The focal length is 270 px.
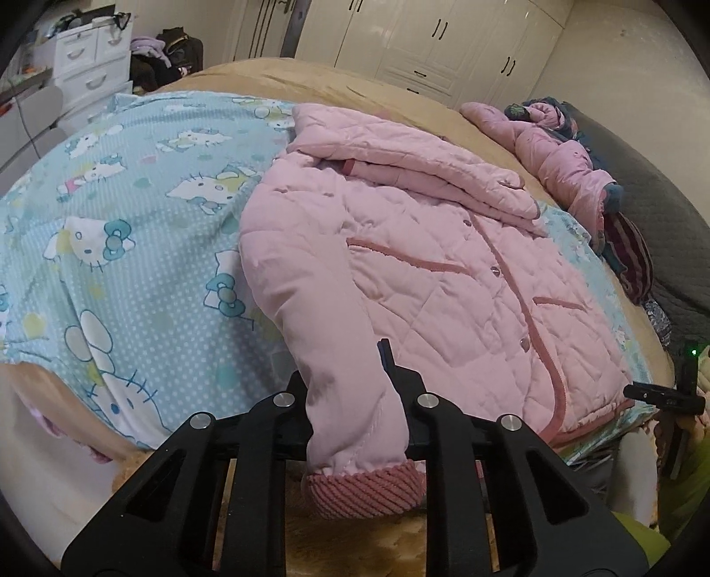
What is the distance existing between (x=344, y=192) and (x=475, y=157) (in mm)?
297

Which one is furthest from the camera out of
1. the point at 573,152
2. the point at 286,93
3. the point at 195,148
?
the point at 573,152

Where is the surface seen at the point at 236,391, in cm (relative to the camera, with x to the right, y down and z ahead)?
(-7.5, 6.8, 15.3)

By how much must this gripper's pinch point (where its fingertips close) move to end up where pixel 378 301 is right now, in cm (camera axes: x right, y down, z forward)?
(1.7, -2.2, 6.4)

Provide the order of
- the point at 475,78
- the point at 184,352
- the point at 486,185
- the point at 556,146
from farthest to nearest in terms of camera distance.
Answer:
the point at 475,78 > the point at 556,146 > the point at 486,185 > the point at 184,352

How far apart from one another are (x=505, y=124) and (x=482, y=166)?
1168 mm

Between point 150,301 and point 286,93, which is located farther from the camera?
point 286,93

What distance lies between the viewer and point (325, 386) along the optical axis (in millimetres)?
73

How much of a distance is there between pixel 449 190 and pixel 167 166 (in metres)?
0.39

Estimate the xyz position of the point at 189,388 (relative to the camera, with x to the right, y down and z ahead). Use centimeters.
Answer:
(-10.6, 6.7, 14.2)

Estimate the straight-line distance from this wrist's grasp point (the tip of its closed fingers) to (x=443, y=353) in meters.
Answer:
0.08

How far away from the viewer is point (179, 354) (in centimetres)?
15.1

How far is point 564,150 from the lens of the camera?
31.38 inches

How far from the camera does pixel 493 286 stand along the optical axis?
0.26m

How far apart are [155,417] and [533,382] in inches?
11.61

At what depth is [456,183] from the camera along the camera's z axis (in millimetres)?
357

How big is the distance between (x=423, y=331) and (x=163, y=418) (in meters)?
0.19

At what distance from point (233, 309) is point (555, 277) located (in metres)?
0.41

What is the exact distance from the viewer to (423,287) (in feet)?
0.70

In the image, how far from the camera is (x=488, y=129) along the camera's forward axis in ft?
4.08

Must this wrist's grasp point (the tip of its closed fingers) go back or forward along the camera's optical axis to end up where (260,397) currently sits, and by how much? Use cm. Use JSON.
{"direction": "forward", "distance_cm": 2.5}

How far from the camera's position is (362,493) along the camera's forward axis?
5.5 cm

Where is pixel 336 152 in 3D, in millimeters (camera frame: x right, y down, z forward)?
(-23, -164, 315)

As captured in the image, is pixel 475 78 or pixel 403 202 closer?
pixel 403 202

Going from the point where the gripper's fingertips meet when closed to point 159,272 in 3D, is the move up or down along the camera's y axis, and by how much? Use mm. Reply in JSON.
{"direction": "up", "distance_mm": 43}

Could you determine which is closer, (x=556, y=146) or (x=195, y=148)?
(x=195, y=148)

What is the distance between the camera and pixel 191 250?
0.645 feet
